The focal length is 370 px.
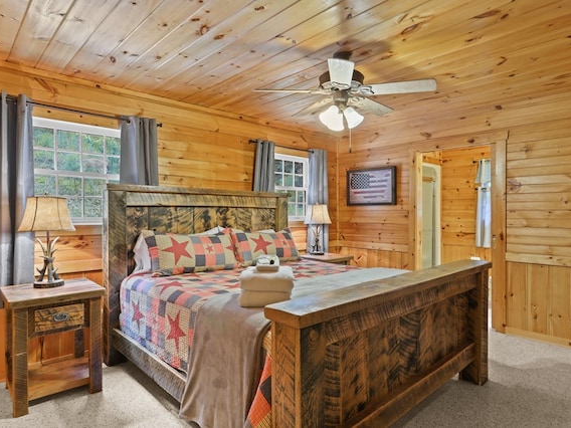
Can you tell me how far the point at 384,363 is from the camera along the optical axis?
6.07ft

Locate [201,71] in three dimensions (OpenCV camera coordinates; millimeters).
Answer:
(-690, -1168, 3053)

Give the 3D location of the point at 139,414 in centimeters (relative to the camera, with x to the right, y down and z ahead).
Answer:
(-89, 122, 226)

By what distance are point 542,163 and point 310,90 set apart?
102 inches

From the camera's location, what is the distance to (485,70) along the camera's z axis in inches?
118

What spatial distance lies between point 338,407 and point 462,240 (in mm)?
5636

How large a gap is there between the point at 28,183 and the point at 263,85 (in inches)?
82.0

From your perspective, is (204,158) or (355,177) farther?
(355,177)

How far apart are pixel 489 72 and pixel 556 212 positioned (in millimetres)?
1562

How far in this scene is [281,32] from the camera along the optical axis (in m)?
2.37

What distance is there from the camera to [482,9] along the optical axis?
210 cm

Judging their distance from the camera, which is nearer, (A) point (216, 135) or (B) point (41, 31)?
(B) point (41, 31)

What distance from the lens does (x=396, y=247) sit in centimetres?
484

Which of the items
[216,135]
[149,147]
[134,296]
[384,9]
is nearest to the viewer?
[384,9]

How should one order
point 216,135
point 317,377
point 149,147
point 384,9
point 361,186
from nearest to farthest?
point 317,377, point 384,9, point 149,147, point 216,135, point 361,186

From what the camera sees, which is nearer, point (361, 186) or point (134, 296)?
point (134, 296)

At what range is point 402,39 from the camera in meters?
2.47

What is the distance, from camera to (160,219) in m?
3.38

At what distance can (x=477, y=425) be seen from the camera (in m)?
2.14

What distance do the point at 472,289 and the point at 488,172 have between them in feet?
13.3

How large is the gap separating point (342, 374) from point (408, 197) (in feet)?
11.7

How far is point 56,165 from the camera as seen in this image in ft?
10.4

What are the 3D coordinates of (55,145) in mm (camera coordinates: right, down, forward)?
(-1956, -586, 3159)
